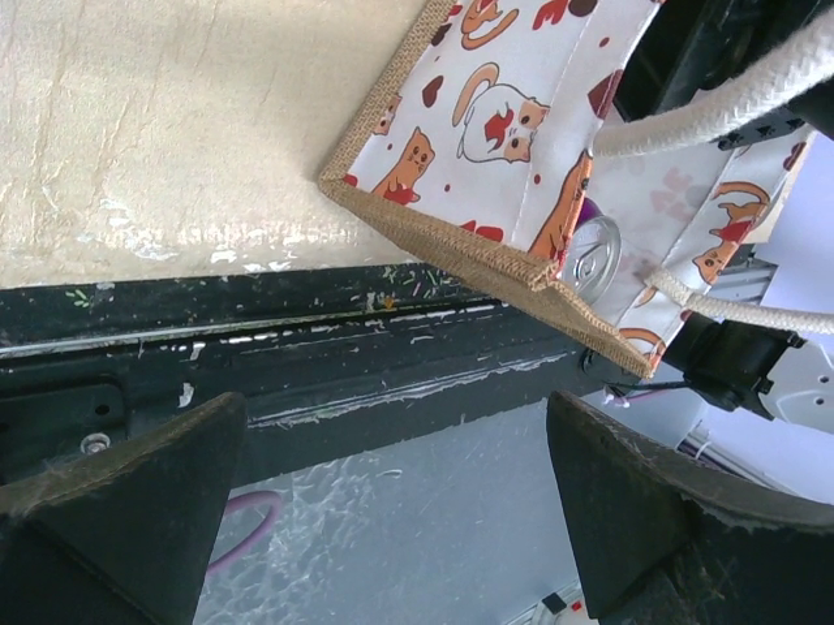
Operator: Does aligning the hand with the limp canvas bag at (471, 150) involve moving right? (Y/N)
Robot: Y
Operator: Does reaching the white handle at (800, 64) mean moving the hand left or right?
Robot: Pretty sure it's right.
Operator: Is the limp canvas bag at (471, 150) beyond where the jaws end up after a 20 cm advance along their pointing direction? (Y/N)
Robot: N
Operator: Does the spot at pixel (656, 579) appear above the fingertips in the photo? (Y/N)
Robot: N.
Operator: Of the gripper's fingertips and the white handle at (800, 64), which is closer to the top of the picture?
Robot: The white handle at (800, 64) is closer to the top edge than the gripper's fingertips.
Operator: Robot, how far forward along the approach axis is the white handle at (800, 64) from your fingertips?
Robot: Something like 30 mm.
